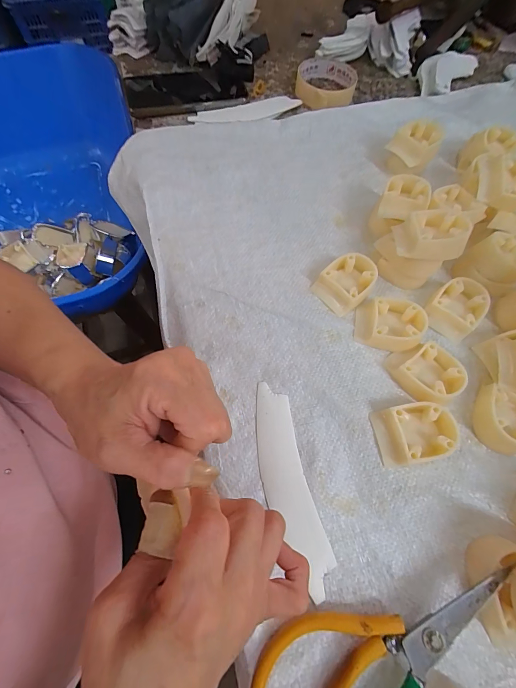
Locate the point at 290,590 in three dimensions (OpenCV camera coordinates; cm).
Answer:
(1.8, 13.8, 17.1)

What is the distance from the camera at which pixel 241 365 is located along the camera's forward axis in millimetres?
279

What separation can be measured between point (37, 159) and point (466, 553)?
0.995m

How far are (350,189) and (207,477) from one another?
369mm

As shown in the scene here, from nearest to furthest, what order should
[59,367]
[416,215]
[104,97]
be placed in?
1. [59,367]
2. [416,215]
3. [104,97]

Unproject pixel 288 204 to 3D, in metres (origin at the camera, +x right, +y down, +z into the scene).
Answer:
(0.036, -0.165, 0.361)

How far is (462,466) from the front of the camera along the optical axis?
0.253 m

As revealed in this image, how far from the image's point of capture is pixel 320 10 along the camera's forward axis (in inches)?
23.81

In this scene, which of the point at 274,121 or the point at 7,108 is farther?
the point at 7,108

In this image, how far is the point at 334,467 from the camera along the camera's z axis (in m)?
0.248

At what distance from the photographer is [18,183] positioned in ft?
2.280

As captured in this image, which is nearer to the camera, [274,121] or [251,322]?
[251,322]

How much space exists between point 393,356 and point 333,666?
231 millimetres

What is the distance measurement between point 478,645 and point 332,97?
0.589m

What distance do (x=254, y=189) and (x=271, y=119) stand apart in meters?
0.132

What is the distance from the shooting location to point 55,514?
0.671ft

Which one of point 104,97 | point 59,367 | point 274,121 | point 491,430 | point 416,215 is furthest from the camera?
point 104,97

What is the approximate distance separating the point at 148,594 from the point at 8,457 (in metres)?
0.123

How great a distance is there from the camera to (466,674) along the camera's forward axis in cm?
20.1

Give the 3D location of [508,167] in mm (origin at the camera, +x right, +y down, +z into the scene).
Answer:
(265, -186, 323)

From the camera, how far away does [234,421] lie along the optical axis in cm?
26.1

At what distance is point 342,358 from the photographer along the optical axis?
287 mm
